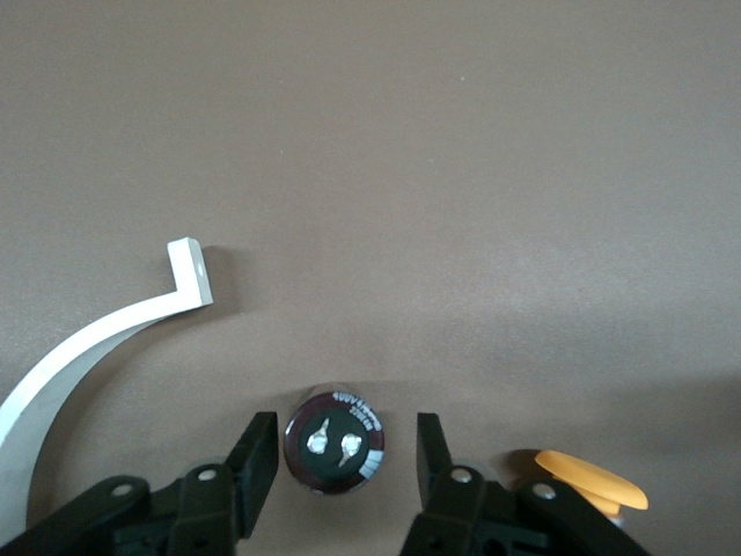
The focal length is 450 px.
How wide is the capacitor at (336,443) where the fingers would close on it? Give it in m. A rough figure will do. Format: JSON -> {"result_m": 0.03}
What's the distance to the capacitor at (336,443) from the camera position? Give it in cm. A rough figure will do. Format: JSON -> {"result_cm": 13}
